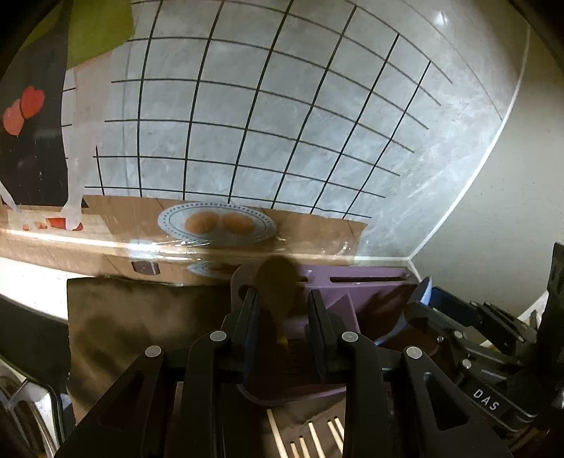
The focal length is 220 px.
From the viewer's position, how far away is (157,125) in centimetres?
11.9

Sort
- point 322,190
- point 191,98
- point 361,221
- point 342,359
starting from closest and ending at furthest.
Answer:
point 342,359, point 191,98, point 322,190, point 361,221

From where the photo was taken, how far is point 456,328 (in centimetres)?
10.0

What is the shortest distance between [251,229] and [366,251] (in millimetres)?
166

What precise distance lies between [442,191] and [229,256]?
278mm

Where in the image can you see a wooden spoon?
(277, 282)

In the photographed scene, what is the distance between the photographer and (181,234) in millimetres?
196

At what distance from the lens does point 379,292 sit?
18.5cm

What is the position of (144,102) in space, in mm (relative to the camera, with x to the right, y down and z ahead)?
(-93, -91, 103)

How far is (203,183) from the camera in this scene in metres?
0.16

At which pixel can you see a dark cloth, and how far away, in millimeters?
[140,317], 176 millimeters

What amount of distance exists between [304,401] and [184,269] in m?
0.19

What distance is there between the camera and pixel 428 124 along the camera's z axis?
0.500ft

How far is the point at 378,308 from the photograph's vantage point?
0.670 ft

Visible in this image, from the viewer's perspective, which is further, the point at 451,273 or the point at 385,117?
the point at 451,273

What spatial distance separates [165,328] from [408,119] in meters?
0.30

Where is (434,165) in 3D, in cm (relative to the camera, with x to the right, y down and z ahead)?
(17.2, -8.2, 19.2)

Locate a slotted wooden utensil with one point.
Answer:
[315,440]

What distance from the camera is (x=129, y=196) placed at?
0.497 feet

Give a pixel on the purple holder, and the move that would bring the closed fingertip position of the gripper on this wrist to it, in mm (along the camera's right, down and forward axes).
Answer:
(373,282), offset (81, 5, 50)
